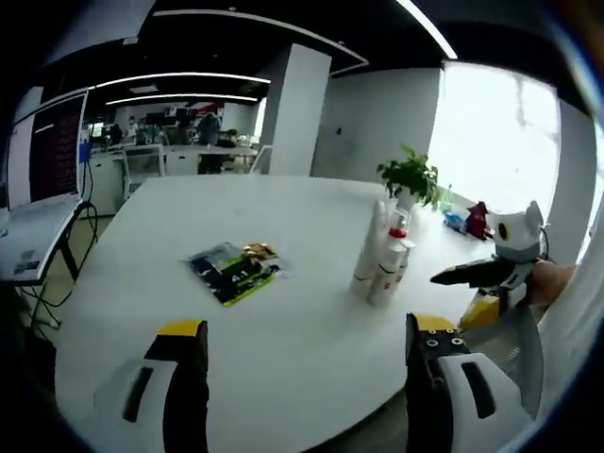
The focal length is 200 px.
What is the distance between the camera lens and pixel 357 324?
290 mm

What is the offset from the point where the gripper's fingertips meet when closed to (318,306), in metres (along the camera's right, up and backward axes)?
(0.024, -0.086, -0.195)

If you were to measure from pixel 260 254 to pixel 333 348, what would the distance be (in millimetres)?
256

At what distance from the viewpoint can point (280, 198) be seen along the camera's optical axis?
0.807 m

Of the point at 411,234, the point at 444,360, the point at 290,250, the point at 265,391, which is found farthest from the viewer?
the point at 411,234

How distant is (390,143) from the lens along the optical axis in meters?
2.572

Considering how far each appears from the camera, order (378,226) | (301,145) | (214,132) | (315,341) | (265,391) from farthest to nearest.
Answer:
(214,132) → (301,145) → (378,226) → (315,341) → (265,391)

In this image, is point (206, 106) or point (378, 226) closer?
point (378, 226)

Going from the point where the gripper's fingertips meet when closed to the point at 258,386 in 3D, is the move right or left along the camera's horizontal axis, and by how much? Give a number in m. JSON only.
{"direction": "left", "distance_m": 0.054}

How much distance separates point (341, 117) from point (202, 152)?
251.6 centimetres

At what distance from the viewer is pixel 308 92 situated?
2.553m

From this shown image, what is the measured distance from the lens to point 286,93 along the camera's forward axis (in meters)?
2.421

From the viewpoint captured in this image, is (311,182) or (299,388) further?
(311,182)

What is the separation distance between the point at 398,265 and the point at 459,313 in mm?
232

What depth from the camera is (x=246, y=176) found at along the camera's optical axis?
1.088 m

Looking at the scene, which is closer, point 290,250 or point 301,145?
point 290,250

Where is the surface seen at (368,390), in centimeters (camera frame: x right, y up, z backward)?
(8.0, -21.1, -18.1)

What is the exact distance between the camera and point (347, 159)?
3.289m

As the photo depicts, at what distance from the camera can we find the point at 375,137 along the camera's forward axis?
2.761 metres

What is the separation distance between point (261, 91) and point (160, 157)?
4789mm

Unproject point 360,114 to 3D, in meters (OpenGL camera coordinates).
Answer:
(0.925, 1.868, -2.902)

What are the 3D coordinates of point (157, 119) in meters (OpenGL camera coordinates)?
(-3.717, 2.652, -3.402)

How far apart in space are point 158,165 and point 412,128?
3.039 m

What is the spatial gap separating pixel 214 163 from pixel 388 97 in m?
3.144

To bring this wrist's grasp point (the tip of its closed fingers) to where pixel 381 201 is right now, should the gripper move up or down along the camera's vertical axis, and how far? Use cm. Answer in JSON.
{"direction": "up", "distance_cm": 8.8}

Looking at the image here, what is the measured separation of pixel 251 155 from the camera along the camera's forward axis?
239.8cm

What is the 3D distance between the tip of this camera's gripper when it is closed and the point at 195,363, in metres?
0.079
